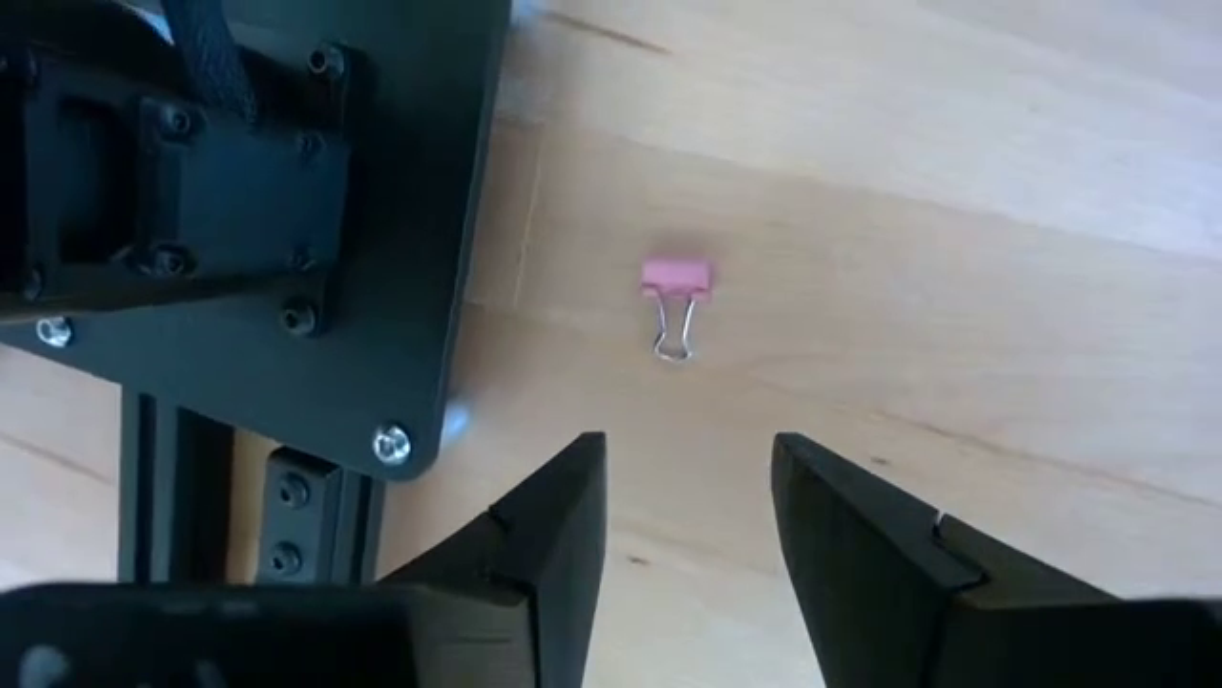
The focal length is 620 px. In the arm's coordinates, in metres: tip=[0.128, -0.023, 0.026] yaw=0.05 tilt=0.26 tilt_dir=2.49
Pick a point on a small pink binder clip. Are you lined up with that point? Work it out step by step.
Small pink binder clip: at (676, 278)
Where the gripper would land: (692, 404)
Offset right in the image ≈ -0.004 m
Offset up in the image ≈ 0.029 m
Image right, in the arm's axes = (cos(yaw), sin(yaw)) = (cos(0.05), sin(0.05)) = (0.999, 0.050)
Image up, in the arm's axes = (-sin(yaw), cos(yaw)) = (-0.050, 0.999)
Move = offset right × image right + offset up × image up = -0.004 × (0.999, 0.050) + 0.029 × (-0.050, 0.999) = (-0.005, 0.029) m
New position = tip + move = (0.128, -0.023) + (-0.005, 0.029) = (0.123, 0.006) m
Distance to move = √((-0.005)² + 0.029²) = 0.029 m
Lined up (within 0.02 m)? 0.029 ≥ 0.02, so no
